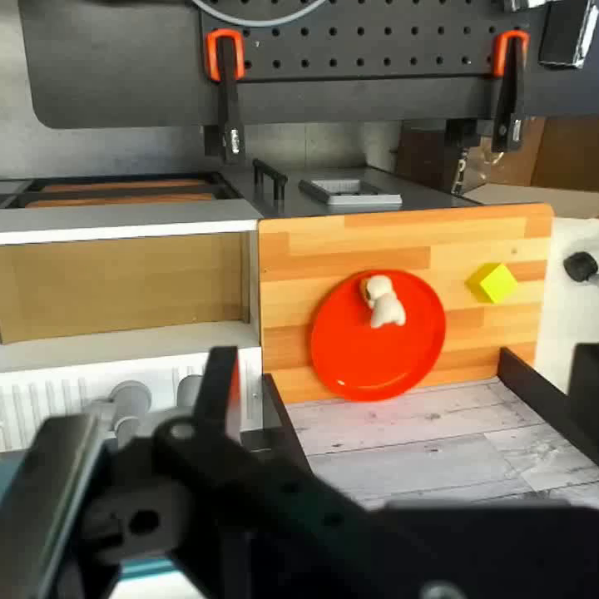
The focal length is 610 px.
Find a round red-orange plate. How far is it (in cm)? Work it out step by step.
Location: (373, 363)
Edges: (311, 335), (444, 335)
Apparent size = 444 - 311 = 133 px
Actual size: about 17.8 cm
Depth = focal length * actual size / apparent size = 610 * 17.8 / 133 = 81.6 cm
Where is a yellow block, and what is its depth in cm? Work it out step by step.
Location: (491, 284)
Edges: (475, 297), (507, 269)
Apparent size = sqrt((507 - 475)^2 + (297 - 269)^2) = 43 px
Actual size: about 5.7 cm
Depth = focal length * actual size / apparent size = 610 * 5.7 / 43 = 80.9 cm
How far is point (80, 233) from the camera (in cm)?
72.9
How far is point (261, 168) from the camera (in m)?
1.06
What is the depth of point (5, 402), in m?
0.73
